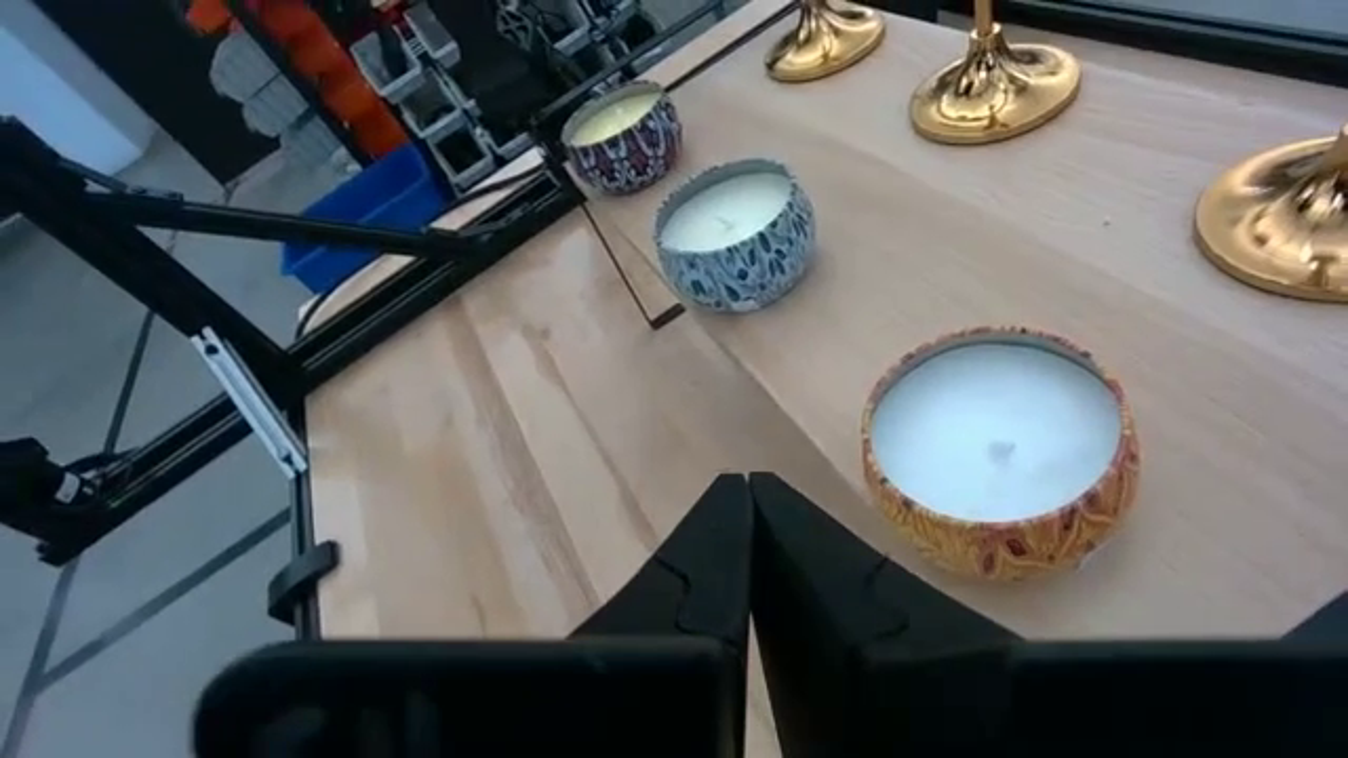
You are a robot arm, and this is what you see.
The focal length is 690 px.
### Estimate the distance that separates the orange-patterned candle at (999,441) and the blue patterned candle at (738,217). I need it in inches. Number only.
5.4

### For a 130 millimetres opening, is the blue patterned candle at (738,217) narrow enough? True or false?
True

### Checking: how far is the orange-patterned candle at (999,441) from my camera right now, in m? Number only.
0.159

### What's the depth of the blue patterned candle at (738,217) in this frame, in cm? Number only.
26.0

